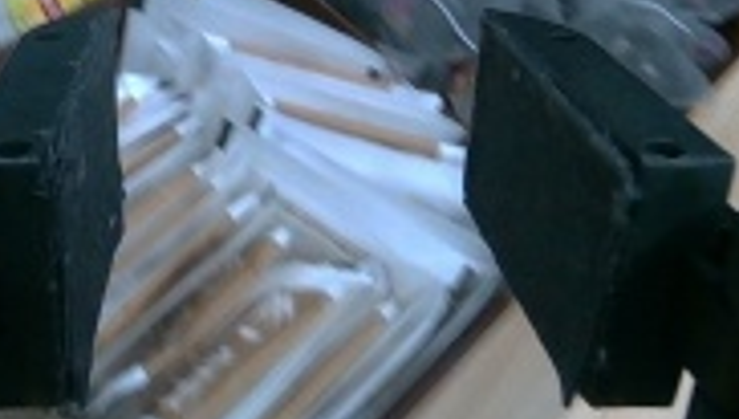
1. Which is more close to camera, the point at column 562, row 303 or the point at column 326, row 50? Tell me briefly.
The point at column 562, row 303.
2. Estimate how far the point at column 574, row 71 lies from the point at column 326, row 50 in the physical scene. No need to be exact. Tell me briefly.
Close to 14 centimetres.
3. I need to know: is the point at column 574, row 71 over 5 centimetres from the camera?
yes
4. Does the point at column 131, row 404 fall at a range of less than 8 centimetres from the camera?
no
5. does the point at column 322, row 254 exceed 10 centimetres in distance from the camera
yes
6. From the camera, how far is the point at column 334, row 71? No need to be exact. Tell me briefly.
23 centimetres.
7. Depth reading at the point at column 651, row 152? No need to be exact. Tell me briefly.
Approximately 8 centimetres.
